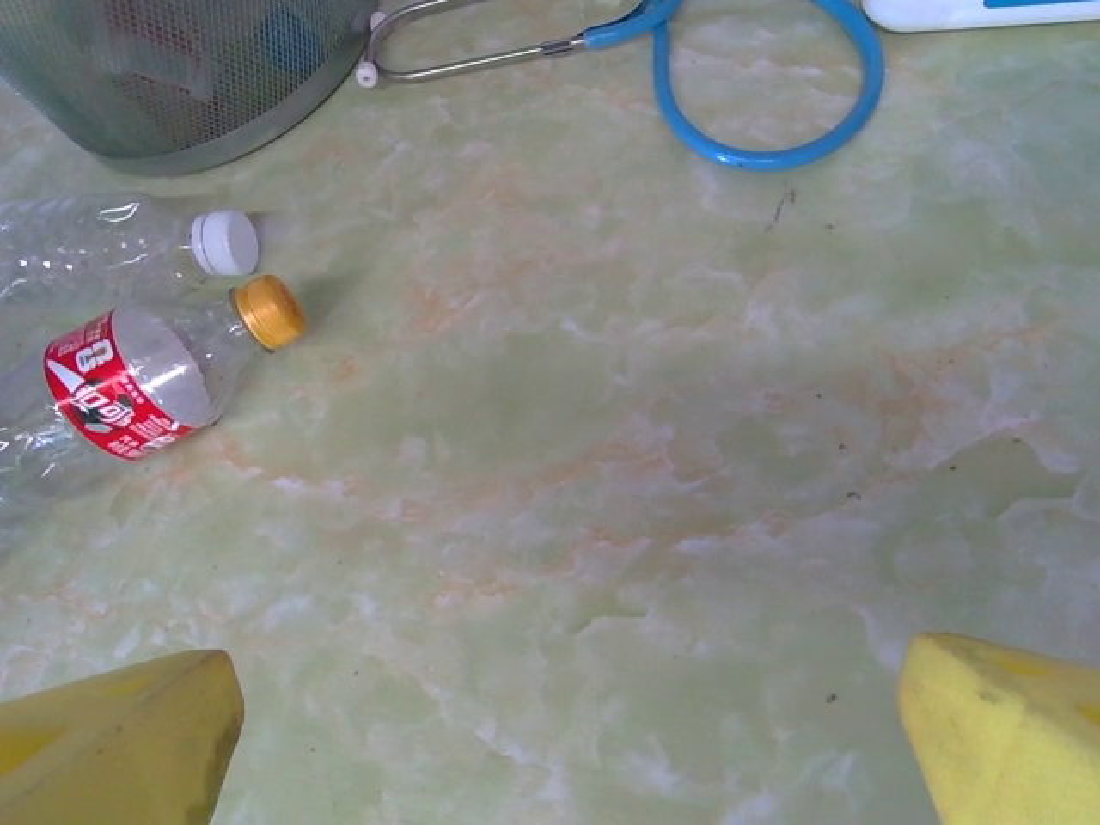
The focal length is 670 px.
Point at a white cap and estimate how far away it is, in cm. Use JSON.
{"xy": [224, 236], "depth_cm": 32.3}
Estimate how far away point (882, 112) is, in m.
0.311
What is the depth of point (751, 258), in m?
0.295
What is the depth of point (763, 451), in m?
0.261
